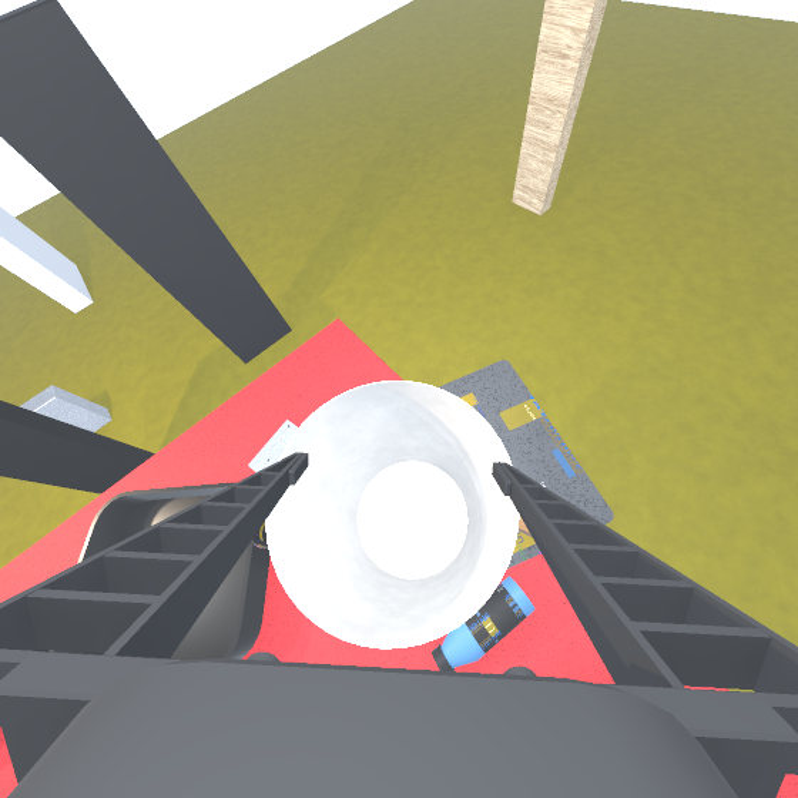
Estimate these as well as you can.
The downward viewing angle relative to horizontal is 63°.
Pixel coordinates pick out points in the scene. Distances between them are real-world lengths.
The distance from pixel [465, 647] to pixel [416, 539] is 6 in.
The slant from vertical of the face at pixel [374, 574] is 14°.
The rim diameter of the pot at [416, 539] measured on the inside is 10 in.
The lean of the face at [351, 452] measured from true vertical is 11°.
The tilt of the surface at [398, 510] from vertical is 90°.
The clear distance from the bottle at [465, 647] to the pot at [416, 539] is 2 in.
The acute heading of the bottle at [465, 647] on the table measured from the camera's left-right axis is 35°.
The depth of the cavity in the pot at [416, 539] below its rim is 8 in.
